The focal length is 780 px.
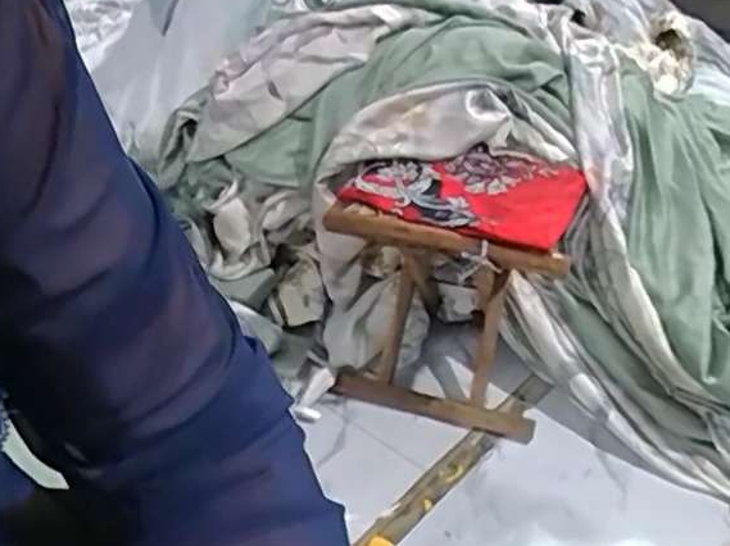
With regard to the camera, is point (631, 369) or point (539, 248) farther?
point (631, 369)

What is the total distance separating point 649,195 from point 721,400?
0.288 m

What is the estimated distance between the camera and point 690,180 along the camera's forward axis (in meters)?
1.097

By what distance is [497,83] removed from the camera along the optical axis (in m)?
1.112

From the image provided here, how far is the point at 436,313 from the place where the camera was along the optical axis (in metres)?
1.240

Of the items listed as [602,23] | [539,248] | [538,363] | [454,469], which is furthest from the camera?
[602,23]

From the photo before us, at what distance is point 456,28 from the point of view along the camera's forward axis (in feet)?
3.803

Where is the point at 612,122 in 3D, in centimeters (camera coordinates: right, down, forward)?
(34.7, -21.1, 108.7)

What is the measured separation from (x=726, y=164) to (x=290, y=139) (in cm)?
64.0

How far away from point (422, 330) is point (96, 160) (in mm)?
944

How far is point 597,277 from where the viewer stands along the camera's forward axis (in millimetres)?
1058

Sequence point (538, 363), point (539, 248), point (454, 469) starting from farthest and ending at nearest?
point (538, 363) → point (454, 469) → point (539, 248)

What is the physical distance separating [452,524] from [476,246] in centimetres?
34.2

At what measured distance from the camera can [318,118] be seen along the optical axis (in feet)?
3.845

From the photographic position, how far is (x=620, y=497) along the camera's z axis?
99.8 cm

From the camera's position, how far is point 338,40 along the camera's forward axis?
116.9 centimetres

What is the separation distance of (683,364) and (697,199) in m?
0.243

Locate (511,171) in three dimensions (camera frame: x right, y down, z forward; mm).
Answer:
(200, -140, 1064)

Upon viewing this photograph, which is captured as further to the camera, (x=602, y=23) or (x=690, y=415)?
(x=602, y=23)

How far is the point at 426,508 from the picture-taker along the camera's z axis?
3.216 ft

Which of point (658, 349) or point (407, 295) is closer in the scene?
point (658, 349)

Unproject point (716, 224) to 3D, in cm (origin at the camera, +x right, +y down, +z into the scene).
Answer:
(47.2, -6.5, 104.4)

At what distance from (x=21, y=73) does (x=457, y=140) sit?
2.917ft
